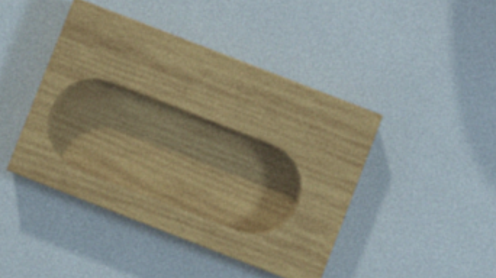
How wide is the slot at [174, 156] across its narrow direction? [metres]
0.04 meters
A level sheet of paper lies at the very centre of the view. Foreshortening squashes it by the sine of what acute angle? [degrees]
85°
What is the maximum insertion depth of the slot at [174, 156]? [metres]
0.01 meters
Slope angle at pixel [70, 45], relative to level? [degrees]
0°
